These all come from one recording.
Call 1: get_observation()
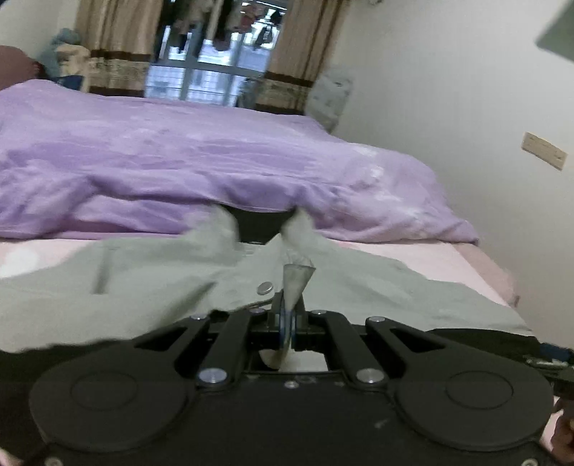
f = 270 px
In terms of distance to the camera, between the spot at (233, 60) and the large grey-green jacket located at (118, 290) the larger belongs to the spot at (233, 60).
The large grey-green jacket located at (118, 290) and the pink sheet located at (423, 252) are 21 inches apart.
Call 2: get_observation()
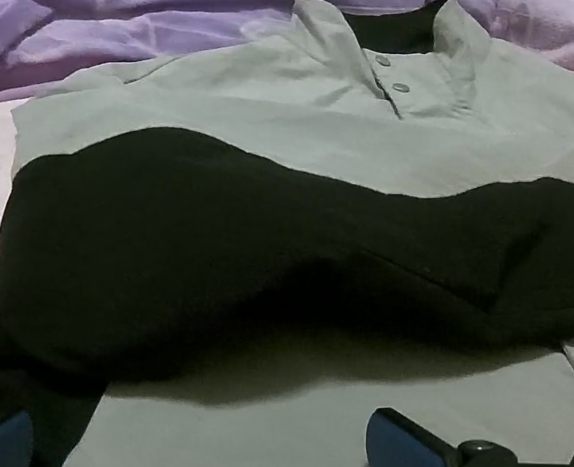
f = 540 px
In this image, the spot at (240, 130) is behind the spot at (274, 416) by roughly 5 inches.
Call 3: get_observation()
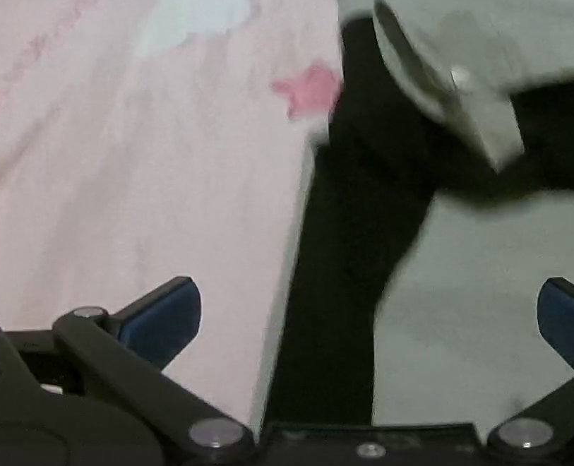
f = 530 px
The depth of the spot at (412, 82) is 11 inches.
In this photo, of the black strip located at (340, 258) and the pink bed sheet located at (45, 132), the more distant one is the pink bed sheet.
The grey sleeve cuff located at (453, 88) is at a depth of 10 inches.
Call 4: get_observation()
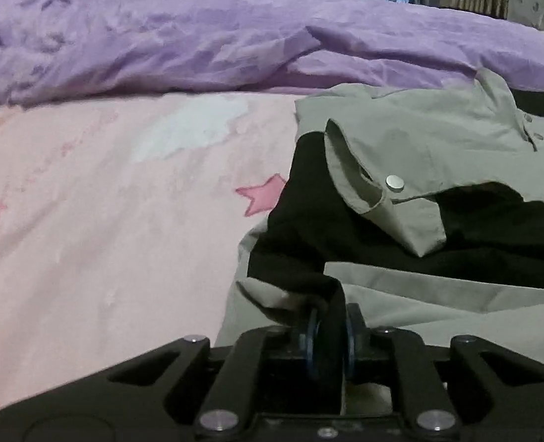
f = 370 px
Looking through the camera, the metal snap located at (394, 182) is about 9 inches away.
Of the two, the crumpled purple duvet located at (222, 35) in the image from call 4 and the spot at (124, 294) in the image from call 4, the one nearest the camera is the spot at (124, 294) in the image from call 4.
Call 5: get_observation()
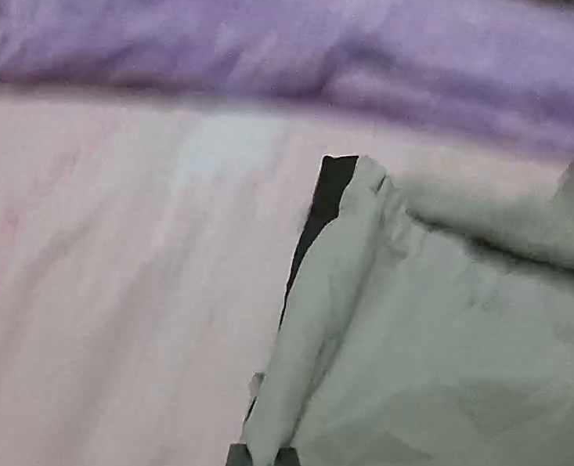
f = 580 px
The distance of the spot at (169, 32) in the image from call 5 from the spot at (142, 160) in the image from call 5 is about 8 inches.
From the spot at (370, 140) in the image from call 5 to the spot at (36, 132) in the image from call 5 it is 13 inches.
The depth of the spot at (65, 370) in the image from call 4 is 6 inches.
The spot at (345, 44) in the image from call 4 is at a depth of 18 inches.
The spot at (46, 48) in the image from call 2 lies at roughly 16 inches from the camera.
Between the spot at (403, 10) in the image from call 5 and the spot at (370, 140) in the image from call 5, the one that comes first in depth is the spot at (370, 140) in the image from call 5.
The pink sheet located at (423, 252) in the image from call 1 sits 21 inches from the camera.
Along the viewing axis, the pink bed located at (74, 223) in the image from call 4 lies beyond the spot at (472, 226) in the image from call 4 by 2 inches.
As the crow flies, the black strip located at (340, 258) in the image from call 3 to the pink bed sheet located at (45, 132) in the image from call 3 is 8 inches.
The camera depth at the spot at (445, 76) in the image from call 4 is 17 inches.
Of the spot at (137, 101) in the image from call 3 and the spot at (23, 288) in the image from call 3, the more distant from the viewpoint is the spot at (137, 101) in the image from call 3.
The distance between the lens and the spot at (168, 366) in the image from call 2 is 7 inches.
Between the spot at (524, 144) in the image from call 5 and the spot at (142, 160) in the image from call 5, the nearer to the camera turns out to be the spot at (142, 160) in the image from call 5.
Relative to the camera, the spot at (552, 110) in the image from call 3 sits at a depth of 10 inches.
